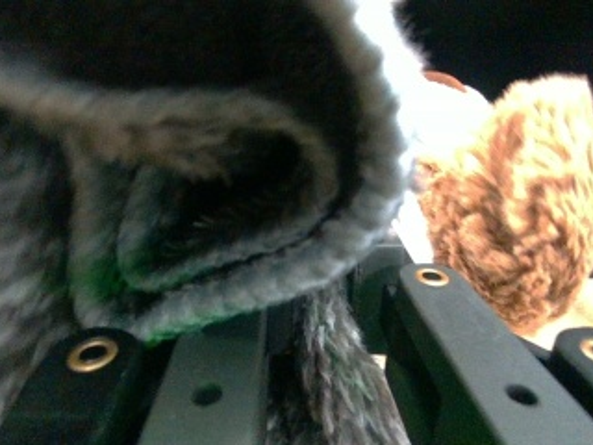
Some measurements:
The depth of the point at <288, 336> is 87 mm.
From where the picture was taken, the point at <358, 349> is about 85 mm away.
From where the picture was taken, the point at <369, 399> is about 82 mm away.
